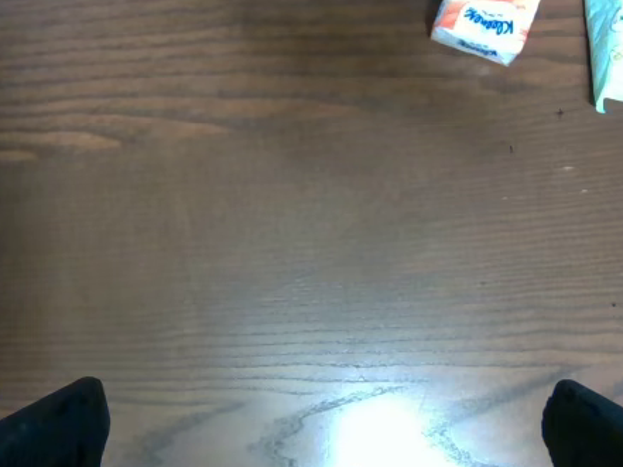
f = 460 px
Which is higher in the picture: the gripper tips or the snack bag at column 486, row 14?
the snack bag at column 486, row 14
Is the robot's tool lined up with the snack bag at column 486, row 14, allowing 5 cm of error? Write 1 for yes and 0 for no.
0
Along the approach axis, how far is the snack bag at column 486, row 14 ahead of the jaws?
22.7 cm
